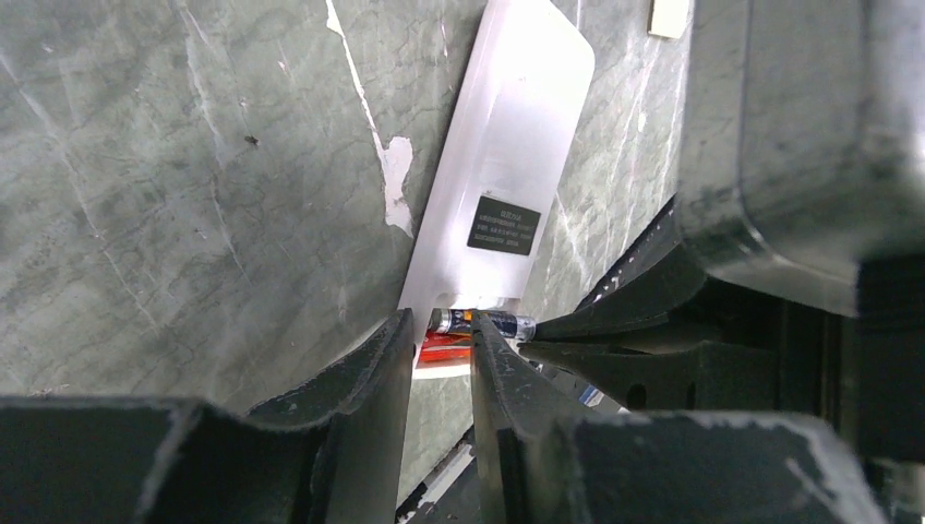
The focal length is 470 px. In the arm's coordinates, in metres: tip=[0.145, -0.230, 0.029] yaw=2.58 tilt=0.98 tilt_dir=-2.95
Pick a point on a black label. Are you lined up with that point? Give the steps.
Black label: pixel (505, 223)
Where the gripper would land if it went straight down: (442, 320)
Offset right in the picture ≈ 0.030 m
Offset up in the picture ≈ 0.027 m
Picture right, in the arm's axes = (cos(yaw), sin(yaw)) = (cos(2.58), sin(2.58)) = (-0.846, 0.533)
Picture up, in the arm's axes = (-sin(yaw), cos(yaw)) = (-0.533, -0.846)
Move = offset right × picture right + offset up × picture up = 0.030 × (-0.846, 0.533) + 0.027 × (-0.533, -0.846) = (-0.040, -0.007) m
New position = tip + move = (0.145, -0.230) + (-0.040, -0.007) = (0.105, -0.237) m
Length of the move = √((-0.040)² + (-0.007)²) = 0.041 m
Lined up (within 0.02 m)? 0.041 ≥ 0.02, so no
